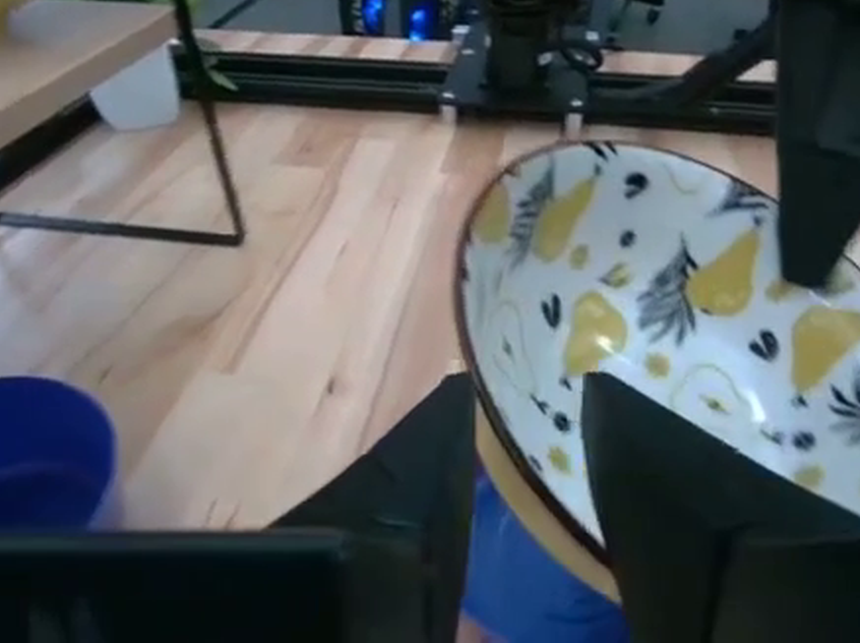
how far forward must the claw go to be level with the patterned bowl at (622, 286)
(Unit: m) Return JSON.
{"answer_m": 0.086}
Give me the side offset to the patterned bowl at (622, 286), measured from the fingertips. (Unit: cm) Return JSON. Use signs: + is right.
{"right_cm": 3.4}
